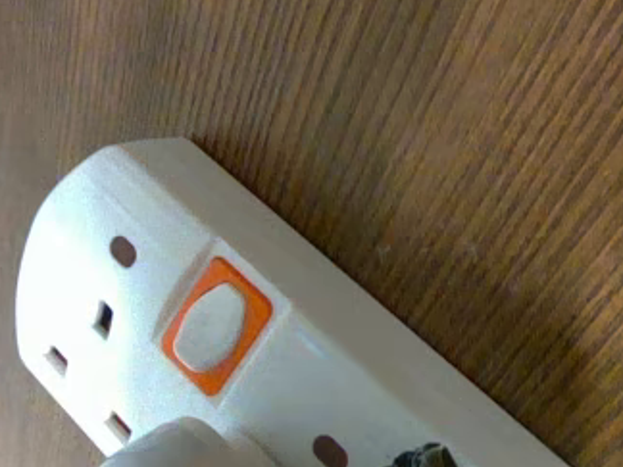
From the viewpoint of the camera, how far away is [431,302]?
110 mm

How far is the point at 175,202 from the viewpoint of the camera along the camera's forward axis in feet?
0.391

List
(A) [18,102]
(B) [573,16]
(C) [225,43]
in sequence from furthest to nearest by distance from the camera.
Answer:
(A) [18,102] → (C) [225,43] → (B) [573,16]

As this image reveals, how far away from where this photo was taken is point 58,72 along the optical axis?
6.57 inches

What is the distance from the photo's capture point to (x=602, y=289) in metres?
0.089

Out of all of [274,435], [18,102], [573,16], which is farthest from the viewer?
[18,102]

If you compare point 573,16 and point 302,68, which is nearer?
point 573,16

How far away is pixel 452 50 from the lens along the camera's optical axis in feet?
0.320

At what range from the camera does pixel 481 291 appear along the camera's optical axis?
4.06 inches

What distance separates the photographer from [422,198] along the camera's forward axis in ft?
0.350

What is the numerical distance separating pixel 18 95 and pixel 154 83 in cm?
5.6

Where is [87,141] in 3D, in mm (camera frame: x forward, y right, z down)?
(166, -54, -22)

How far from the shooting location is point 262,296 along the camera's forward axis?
109 mm

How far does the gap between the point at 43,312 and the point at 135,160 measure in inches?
1.75

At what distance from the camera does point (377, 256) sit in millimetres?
116

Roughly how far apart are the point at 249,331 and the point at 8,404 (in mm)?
167

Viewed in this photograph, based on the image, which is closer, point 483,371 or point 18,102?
point 483,371

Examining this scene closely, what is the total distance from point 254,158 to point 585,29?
0.069 m

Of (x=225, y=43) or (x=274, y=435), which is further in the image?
(x=225, y=43)

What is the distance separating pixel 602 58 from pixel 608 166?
15 mm

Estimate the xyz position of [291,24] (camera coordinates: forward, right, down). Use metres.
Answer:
(0.117, -0.003, -0.038)

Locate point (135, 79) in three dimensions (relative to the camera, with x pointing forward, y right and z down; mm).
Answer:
(149, -38, -34)

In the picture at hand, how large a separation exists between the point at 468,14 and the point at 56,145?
0.120 m
